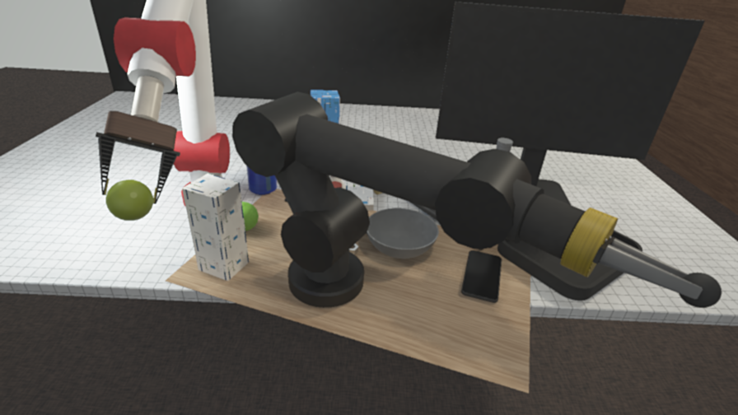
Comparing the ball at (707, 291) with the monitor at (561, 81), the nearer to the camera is the ball.
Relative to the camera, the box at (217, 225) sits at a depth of 74 centimeters.
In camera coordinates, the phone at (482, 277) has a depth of 84 centimeters.
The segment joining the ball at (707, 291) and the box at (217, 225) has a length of 70 centimeters.
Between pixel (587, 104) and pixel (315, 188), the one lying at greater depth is pixel (587, 104).
